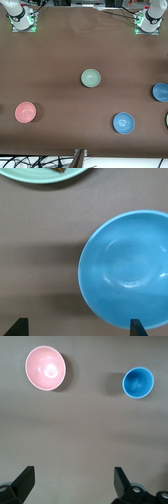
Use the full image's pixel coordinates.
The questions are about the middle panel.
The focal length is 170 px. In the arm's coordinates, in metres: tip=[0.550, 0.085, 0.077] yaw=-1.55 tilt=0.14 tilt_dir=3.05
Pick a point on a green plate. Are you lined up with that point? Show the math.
Green plate: pixel (36, 170)
Spot straight below the gripper: (82, 301)
Error right in the picture ≈ -0.053 m
Error up in the picture ≈ 0.153 m
Picture right, in the arm's axes = (cos(yaw), sin(yaw)) = (cos(-1.55), sin(-1.55)) = (0.021, -1.000)
Picture up, in the arm's axes = (-sin(yaw), cos(yaw)) = (1.000, 0.021)
Move = error right · picture right + error up · picture up = -0.053 · (0.021, -1.000) + 0.153 · (1.000, 0.021) = (0.152, 0.056) m
Goal = tip + move = (0.550, 0.085) + (0.152, 0.056) = (0.702, 0.141) m
Length of the move = √(0.152² + 0.056²) = 0.162 m
Lined up (within 0.02 m)? 0.162 ≥ 0.02, so no
